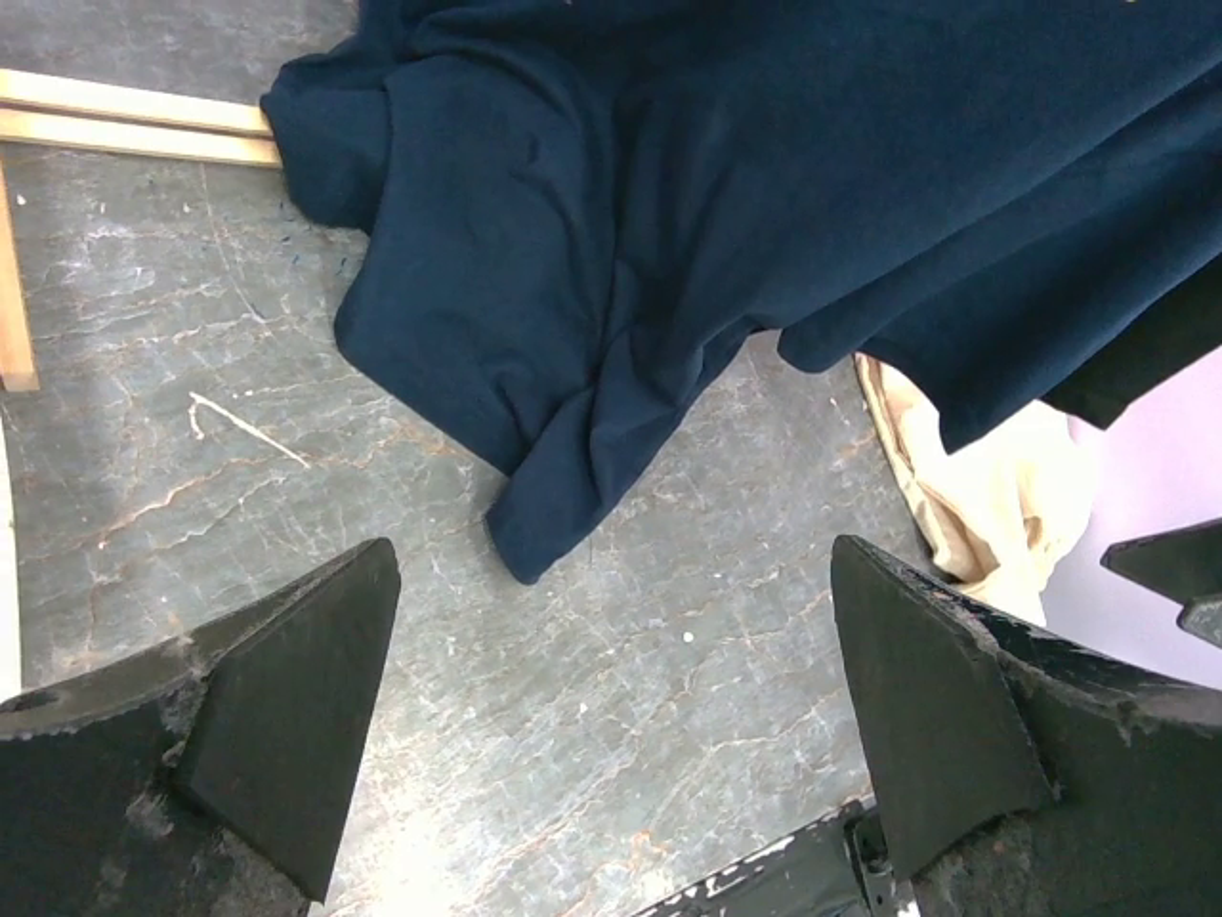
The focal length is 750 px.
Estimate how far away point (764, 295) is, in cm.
39.4
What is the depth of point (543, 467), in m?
0.45
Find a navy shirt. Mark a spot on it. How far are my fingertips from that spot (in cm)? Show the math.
Where the fingertips would meet: pixel (610, 553), depth ≈ 14.9 cm
Navy shirt: pixel (596, 190), depth ≈ 48.0 cm
Ahead = object depth − fingertip depth = 48.0 − 14.9 = 33.1 cm
Right of the fingertips ≈ -1.4 cm
Down from the fingertips ≈ -19.1 cm
Straight-line distance = √(ahead² + right² + down²) = √(33.1² + (-1.4)² + (-19.1)²) = 38.2 cm
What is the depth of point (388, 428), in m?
0.44
